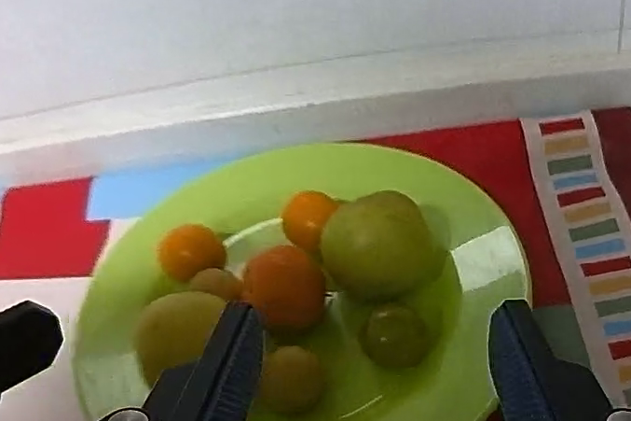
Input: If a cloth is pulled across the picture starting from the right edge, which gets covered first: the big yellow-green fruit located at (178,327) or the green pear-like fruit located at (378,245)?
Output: the green pear-like fruit
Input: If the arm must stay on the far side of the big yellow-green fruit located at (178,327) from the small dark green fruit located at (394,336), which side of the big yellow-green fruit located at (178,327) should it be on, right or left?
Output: left
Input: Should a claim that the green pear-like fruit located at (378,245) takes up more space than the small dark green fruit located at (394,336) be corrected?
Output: no
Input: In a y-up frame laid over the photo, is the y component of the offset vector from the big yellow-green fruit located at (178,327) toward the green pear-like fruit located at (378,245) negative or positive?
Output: positive
